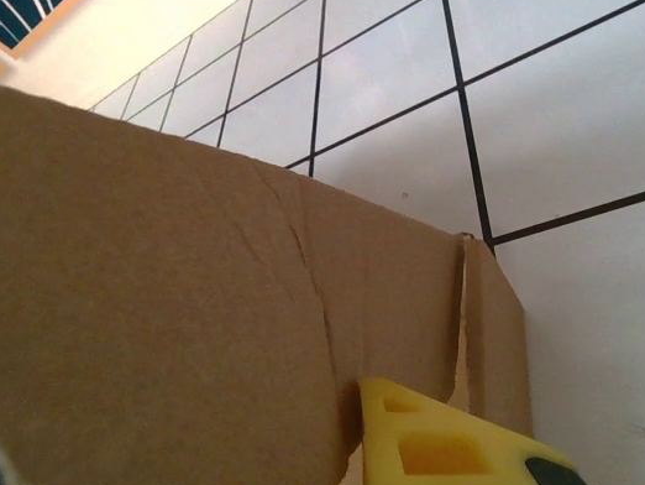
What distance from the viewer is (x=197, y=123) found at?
1.445ft

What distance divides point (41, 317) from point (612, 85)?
22.8 centimetres

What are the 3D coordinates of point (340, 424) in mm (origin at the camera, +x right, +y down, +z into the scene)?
(3, 29, 79)

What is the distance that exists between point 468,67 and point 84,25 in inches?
19.87

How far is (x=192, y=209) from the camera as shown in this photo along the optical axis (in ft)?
0.22

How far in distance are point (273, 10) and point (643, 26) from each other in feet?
1.11

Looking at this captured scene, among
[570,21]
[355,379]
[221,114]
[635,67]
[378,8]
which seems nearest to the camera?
[355,379]

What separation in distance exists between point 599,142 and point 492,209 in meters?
0.05

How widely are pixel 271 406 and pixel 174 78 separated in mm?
532

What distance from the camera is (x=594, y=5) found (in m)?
0.23

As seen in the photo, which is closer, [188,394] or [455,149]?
[188,394]

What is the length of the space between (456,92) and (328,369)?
216mm

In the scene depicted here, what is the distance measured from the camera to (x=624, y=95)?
0.20 meters

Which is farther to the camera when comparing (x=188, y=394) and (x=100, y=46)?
(x=100, y=46)

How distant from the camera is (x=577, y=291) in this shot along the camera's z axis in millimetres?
172

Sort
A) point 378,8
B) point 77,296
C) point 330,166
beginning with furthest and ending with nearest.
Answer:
1. point 378,8
2. point 330,166
3. point 77,296

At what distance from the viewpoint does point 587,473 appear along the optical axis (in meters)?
0.14

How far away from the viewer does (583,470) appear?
14.6 centimetres

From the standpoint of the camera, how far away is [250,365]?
0.07 m

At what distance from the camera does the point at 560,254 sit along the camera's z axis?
182mm

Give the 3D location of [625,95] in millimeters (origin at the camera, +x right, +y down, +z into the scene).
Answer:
(125, -60, 195)

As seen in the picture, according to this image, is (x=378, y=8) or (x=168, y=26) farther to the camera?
(x=168, y=26)

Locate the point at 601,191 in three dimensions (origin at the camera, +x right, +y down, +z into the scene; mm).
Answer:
(107, -20, 183)
